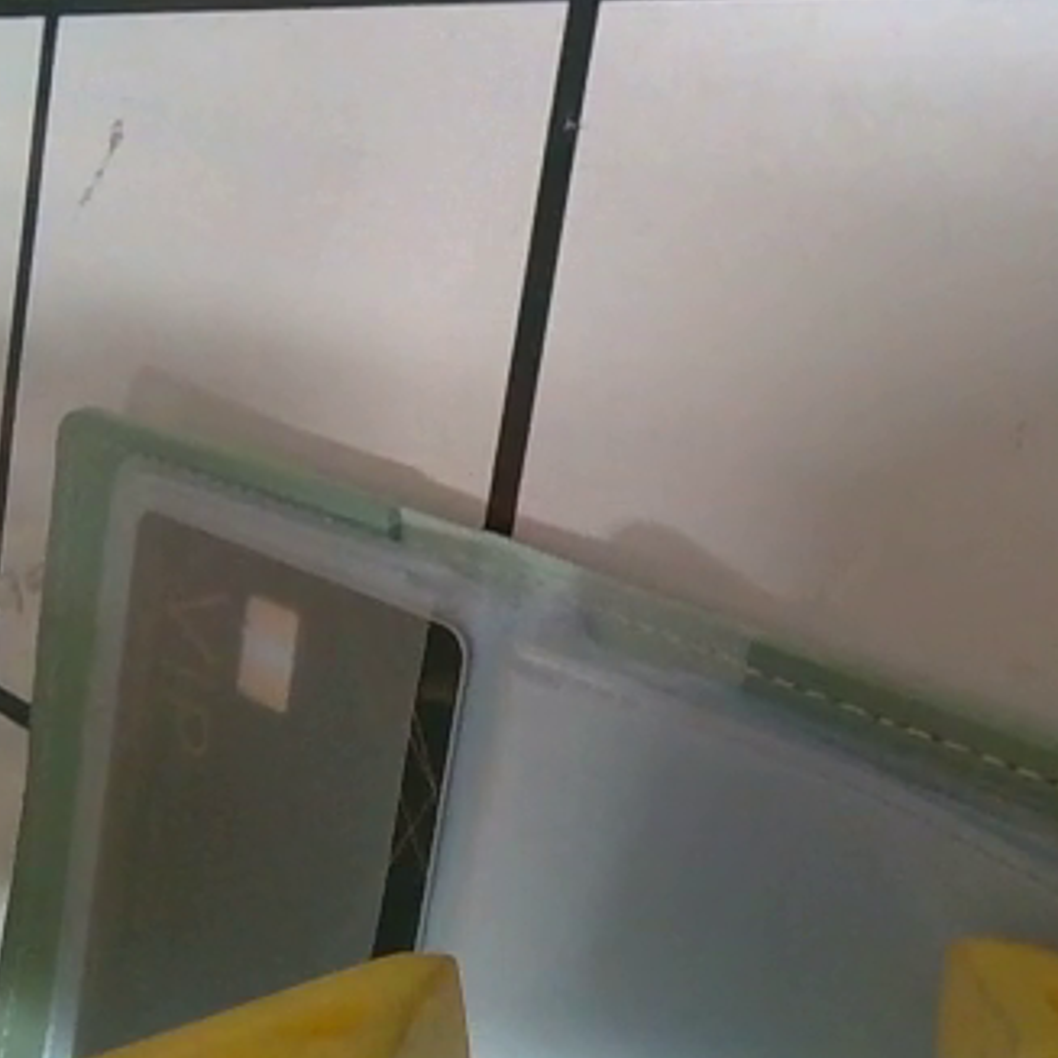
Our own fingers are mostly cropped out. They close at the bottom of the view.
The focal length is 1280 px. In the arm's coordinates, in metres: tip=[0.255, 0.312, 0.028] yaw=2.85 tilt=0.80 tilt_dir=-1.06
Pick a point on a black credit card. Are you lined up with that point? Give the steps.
Black credit card: at (279, 700)
Spot straight below the gripper: (802, 971)
Offset right in the image ≈ -0.066 m
Offset up in the image ≈ 0.021 m
Image right, in the arm's axes = (cos(yaw), sin(yaw)) = (cos(2.85), sin(2.85)) = (-0.958, 0.287)
Image up, in the arm's axes = (-sin(yaw), cos(yaw)) = (-0.287, -0.958)
Move = offset right × image right + offset up × image up = -0.066 × (-0.958, 0.287) + 0.021 × (-0.287, -0.958) = (0.057, -0.039) m
Target = tip + move = (0.255, 0.312) + (0.057, -0.039) = (0.312, 0.273) m
Length of the move = √(0.057² + (-0.039)²) = 0.069 m
Lined up (within 0.02 m)? 0.069 ≥ 0.02, so no
